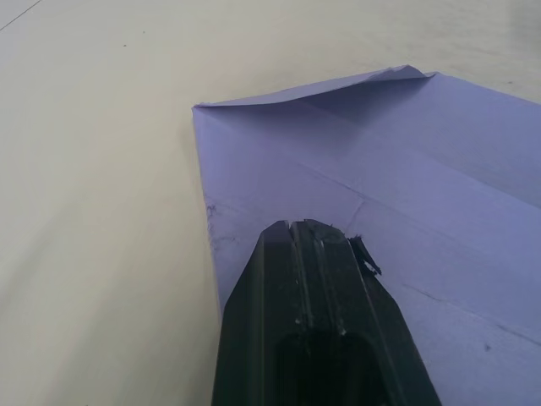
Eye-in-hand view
Q1. Depth difference? the surface at x=434, y=35 vs. the surface at x=412, y=161.
A1. About 1.9in further away.

Q2. If I'm looking through this camera, how far away is the surface at x=336, y=55?
A2. Around 6.4in.

Q3. Under 2.1in from the camera, the surface at x=391, y=135? Reply YES or NO.
A3. NO

Q4. Could you estimate how far the surface at x=481, y=342 is from the camera?
A4. Close to 3.3in.

